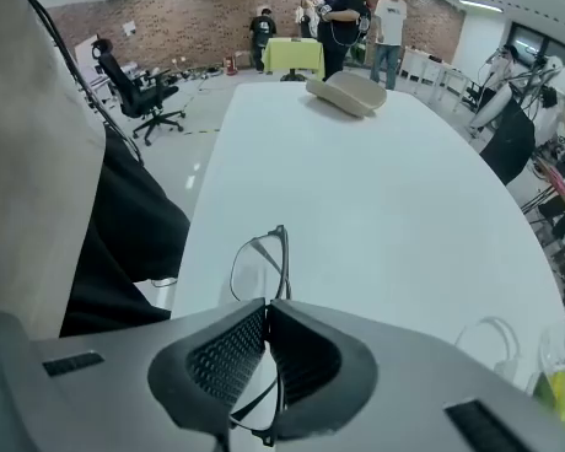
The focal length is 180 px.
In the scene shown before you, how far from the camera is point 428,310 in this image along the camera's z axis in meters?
0.161

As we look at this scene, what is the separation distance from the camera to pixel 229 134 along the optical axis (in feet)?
1.008

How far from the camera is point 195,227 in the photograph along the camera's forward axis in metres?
0.205

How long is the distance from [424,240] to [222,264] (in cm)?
23.8

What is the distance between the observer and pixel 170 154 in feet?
4.845

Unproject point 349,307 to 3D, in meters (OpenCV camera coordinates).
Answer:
(0.063, 0.077, 0.166)

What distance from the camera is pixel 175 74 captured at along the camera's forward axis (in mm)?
3036

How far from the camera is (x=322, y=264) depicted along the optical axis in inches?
7.42

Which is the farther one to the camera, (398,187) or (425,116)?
(425,116)

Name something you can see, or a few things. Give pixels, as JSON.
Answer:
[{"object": "glasses", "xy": [267, 253]}, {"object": "case", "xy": [348, 93]}]

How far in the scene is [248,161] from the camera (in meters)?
0.267

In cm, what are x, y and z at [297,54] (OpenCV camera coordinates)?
(21.5, -193.0, 161.2)

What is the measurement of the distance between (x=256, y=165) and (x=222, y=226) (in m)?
0.111

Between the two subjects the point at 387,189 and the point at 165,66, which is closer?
the point at 387,189

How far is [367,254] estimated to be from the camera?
19.4 cm

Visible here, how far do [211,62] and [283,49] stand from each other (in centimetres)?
300.3

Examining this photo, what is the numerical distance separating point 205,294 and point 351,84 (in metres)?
0.530

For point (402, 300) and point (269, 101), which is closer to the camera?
point (402, 300)
